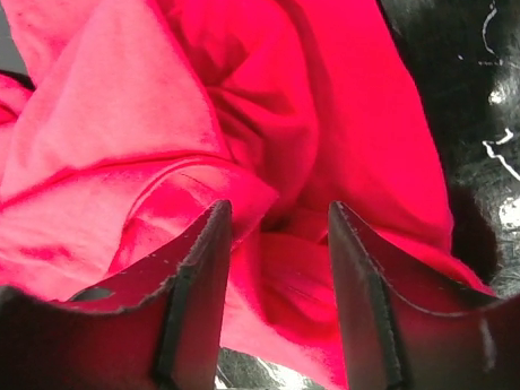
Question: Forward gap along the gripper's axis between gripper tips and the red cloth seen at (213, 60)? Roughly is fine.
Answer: around 5 centimetres

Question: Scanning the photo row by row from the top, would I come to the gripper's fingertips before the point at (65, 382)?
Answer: yes

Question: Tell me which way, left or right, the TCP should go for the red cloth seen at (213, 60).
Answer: left

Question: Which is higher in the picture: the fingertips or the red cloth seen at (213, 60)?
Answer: the red cloth seen at (213, 60)

